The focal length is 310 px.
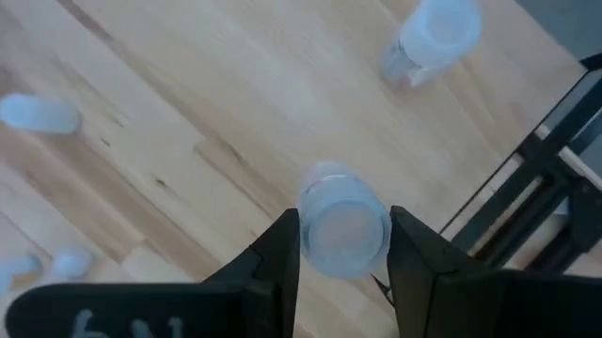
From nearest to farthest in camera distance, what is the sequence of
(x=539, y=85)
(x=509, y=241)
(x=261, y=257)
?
(x=261, y=257), (x=539, y=85), (x=509, y=241)

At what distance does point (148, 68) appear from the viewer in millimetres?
346

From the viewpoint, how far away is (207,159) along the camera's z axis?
347 millimetres

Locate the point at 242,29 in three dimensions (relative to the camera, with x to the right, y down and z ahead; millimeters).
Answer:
(-40, -93, 199)

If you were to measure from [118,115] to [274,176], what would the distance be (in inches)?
7.47

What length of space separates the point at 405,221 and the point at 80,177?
0.383m

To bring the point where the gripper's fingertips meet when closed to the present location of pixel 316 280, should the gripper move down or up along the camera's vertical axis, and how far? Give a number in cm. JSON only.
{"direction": "down", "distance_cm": 10.4}

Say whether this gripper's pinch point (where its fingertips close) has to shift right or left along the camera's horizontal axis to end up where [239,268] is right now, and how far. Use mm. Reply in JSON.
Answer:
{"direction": "left", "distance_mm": 24}

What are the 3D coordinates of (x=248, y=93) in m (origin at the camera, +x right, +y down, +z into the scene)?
(-0.036, -0.052, 0.200)

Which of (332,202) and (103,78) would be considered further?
(103,78)

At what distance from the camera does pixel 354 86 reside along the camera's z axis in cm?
19.8

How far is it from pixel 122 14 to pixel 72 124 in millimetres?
136

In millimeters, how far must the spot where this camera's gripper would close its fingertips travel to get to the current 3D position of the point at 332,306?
275

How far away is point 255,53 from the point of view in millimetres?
199

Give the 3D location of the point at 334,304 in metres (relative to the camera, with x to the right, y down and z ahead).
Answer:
(0.035, 0.150, 0.348)

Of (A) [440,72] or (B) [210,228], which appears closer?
(A) [440,72]

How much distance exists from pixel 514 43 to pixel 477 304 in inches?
8.35

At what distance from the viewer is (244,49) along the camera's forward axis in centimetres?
19.9

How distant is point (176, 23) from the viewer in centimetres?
20.0

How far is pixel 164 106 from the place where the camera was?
0.346 m

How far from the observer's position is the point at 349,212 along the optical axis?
9.9 centimetres

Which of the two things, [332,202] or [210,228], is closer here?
[332,202]

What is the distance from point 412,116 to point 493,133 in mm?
54

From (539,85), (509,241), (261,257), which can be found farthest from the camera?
(509,241)

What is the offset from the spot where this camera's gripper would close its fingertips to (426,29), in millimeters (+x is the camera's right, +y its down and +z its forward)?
(46, -84, 30)

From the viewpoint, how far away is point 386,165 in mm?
198

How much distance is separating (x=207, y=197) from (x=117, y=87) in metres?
0.162
